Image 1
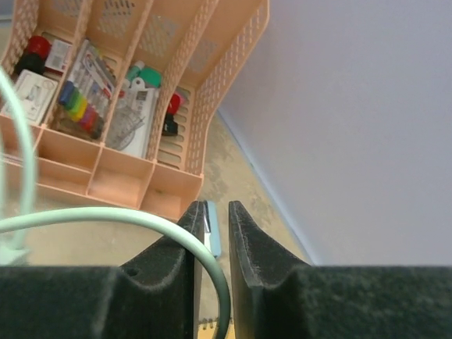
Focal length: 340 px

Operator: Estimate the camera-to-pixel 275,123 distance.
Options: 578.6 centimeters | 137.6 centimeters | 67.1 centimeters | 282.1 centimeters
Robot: 67.1 centimeters
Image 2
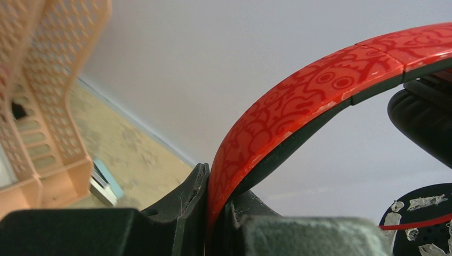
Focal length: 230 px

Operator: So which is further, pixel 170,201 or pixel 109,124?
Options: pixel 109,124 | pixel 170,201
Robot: pixel 109,124
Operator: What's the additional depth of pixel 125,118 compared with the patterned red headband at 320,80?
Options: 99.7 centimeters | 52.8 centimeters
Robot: 52.8 centimeters
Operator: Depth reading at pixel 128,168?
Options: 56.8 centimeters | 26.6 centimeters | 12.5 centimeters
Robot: 56.8 centimeters
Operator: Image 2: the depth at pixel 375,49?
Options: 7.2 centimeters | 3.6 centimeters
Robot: 7.2 centimeters
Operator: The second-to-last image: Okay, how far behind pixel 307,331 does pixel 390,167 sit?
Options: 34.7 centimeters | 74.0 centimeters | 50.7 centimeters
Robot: 50.7 centimeters
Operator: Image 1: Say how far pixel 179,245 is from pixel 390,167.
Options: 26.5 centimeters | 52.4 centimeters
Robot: 52.4 centimeters
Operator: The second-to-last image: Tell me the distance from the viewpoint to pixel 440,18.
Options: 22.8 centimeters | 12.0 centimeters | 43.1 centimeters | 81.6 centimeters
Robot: 43.1 centimeters
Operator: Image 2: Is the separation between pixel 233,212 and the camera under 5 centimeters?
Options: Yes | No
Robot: No
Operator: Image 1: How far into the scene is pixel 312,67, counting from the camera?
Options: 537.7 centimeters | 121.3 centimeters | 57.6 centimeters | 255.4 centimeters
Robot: 57.6 centimeters
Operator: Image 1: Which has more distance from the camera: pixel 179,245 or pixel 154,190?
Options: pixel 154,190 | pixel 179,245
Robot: pixel 154,190
